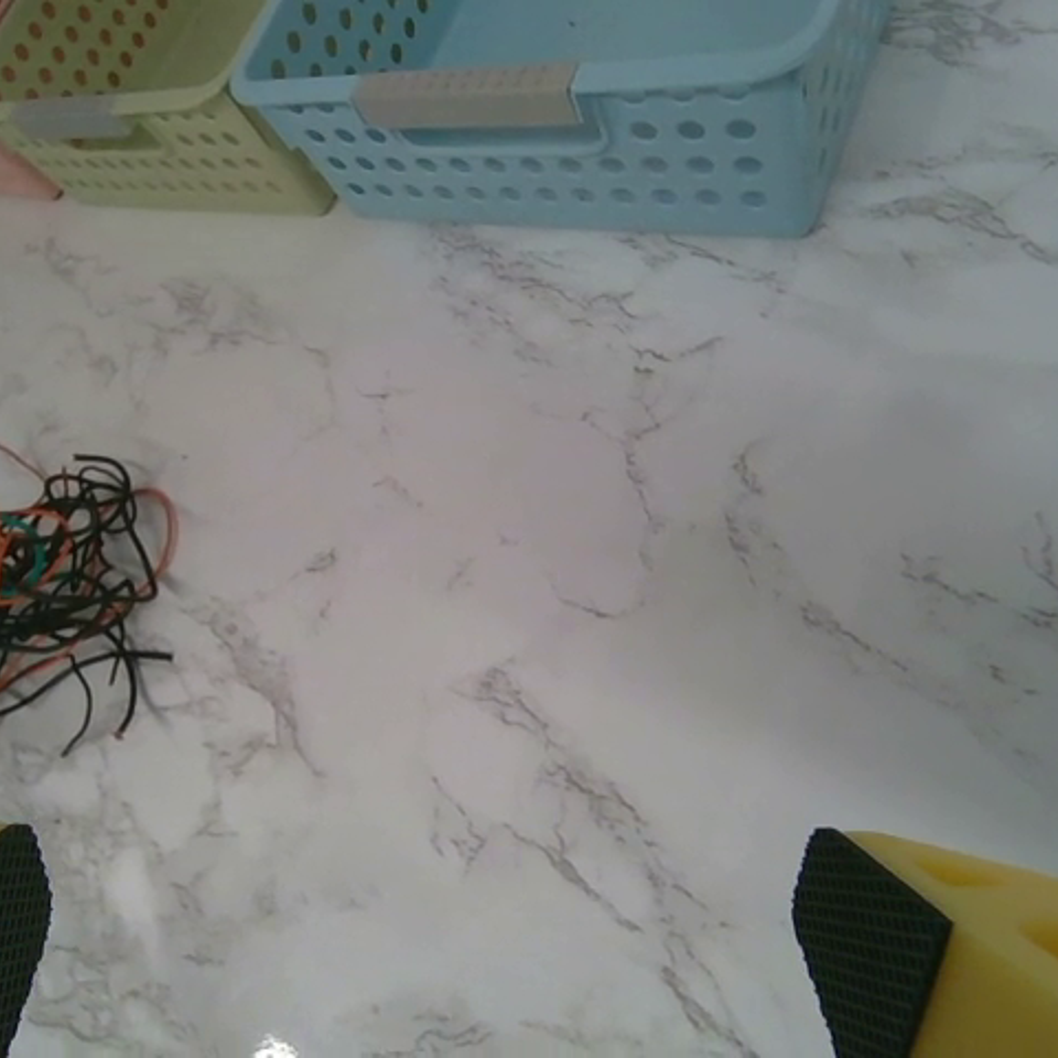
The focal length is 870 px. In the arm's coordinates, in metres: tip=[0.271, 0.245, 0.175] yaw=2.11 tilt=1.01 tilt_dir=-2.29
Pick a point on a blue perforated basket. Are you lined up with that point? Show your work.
Blue perforated basket: at (644, 115)
Going straight down, the gripper lands at: (696, 939)
Gap right in the picture ≈ 0.028 m, after correcting for the viewing angle (in raw pixels, the point is left of the landing spot)
Gap up in the picture ≈ 0.216 m
Picture right, in the arm's axes = (cos(yaw), sin(yaw)) = (cos(2.11), sin(2.11)) = (-0.513, 0.858)
Picture up, in the arm's axes = (-sin(yaw), cos(yaw)) = (-0.858, -0.513)
Move = gap right × picture right + gap up × picture up = 0.028 × (-0.513, 0.858) + 0.216 × (-0.858, -0.513) = (-0.200, -0.087) m
New position = tip + move = (0.271, 0.245) + (-0.200, -0.087) = (0.071, 0.158) m
Distance to move = √((-0.200)² + (-0.087)²) = 0.218 m
Lined up (within 0.02 m)? 0.218 ≥ 0.02, so no
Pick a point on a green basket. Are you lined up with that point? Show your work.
Green basket: at (95, 100)
Going straight down, the gripper lands at: (696, 939)
Gap right in the picture ≈ -0.188 m
Gap up in the picture ≈ 0.325 m
Picture right, in the arm's axes = (cos(yaw), sin(yaw)) = (cos(2.11), sin(2.11)) = (-0.513, 0.858)
Picture up, in the arm's axes = (-sin(yaw), cos(yaw)) = (-0.858, -0.513)
Move = gap right × picture right + gap up × picture up = -0.188 × (-0.513, 0.858) + 0.325 × (-0.858, -0.513) = (-0.182, -0.328) m
New position = tip + move = (0.271, 0.245) + (-0.182, -0.328) = (0.089, -0.083) m
Distance to move = √((-0.182)² + (-0.328)²) = 0.375 m
Lined up (within 0.02 m)? 0.375 ≥ 0.02, so no
